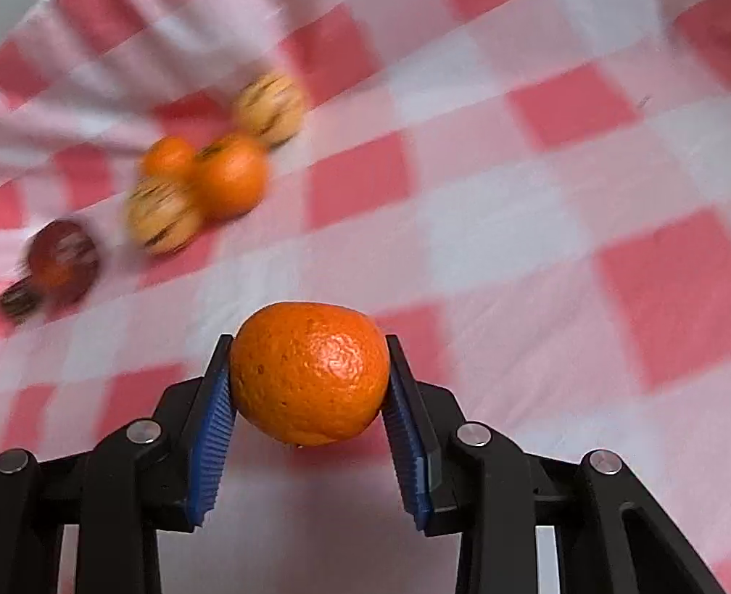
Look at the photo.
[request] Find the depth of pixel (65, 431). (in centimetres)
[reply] It's 19.1 cm away.
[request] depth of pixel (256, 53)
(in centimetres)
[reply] Around 23.8 cm.
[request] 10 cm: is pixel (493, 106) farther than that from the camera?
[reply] yes
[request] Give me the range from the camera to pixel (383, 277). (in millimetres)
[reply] Its depth is about 171 mm.
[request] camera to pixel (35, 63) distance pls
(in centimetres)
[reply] 21.8 cm or so.
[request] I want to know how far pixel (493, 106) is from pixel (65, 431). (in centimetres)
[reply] approx 28.0 cm
